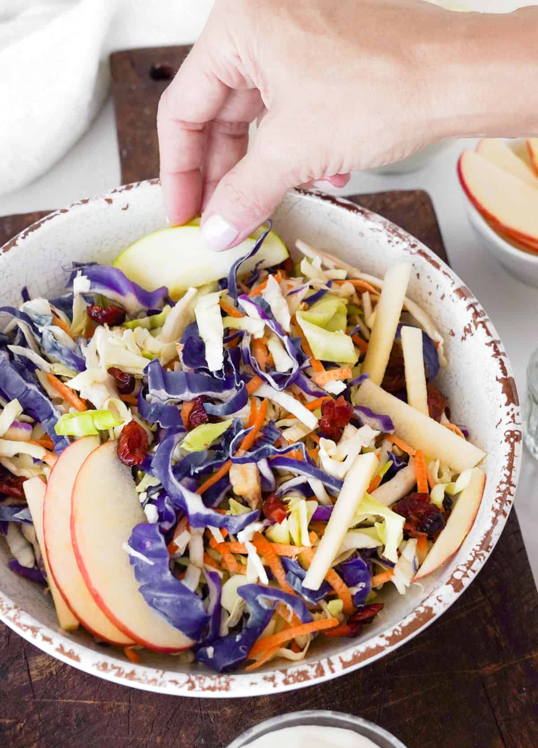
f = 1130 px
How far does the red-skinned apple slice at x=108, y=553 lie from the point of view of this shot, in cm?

39.7 centimetres

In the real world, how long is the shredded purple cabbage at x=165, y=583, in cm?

4.5 centimetres

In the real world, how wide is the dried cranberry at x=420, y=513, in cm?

1.3 centimetres

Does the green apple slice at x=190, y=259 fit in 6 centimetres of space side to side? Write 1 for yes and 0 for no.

1

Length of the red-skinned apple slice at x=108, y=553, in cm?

7.0 centimetres

